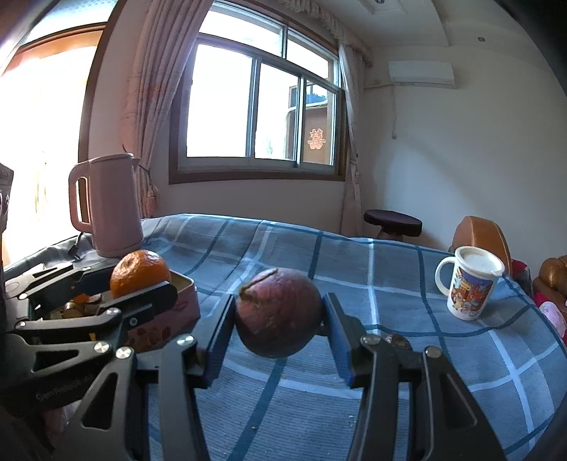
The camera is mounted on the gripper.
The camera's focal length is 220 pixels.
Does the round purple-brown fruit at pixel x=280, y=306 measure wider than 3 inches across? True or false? false
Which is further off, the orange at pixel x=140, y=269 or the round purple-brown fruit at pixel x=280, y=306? the orange
